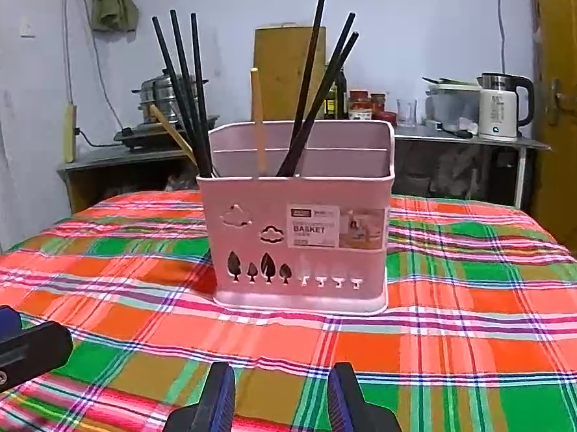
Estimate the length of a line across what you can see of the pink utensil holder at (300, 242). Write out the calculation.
Real size ≈ 13.8 cm
Opposite edges: (204, 214), (388, 218)
Apparent size = √((388 - 204)² + (218 - 214)²) = 184 px
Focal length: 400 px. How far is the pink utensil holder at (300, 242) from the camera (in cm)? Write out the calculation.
Depth = focal length × real size / apparent size = 400 × 13.8 / 184 = 30.0 cm
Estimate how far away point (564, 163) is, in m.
1.21
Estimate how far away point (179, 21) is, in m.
1.53
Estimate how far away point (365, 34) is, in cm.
145.7
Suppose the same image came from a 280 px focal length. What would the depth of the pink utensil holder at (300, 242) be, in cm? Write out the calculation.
Depth = focal length × real size / apparent size = 280 × 13.8 / 184 = 21.0 cm
